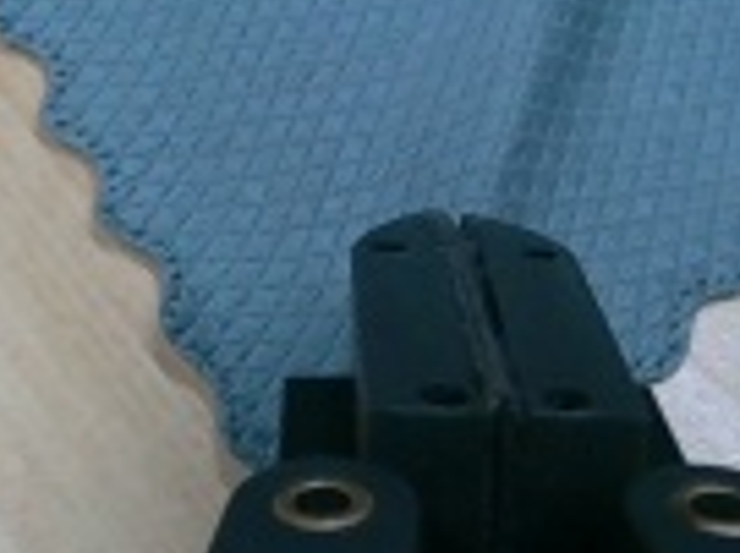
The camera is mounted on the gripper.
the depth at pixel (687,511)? About 7.2 cm.
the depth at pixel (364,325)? About 8.7 cm.
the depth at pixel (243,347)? About 11.5 cm.
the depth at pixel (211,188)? About 12.5 cm.
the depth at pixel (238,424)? About 11.4 cm.
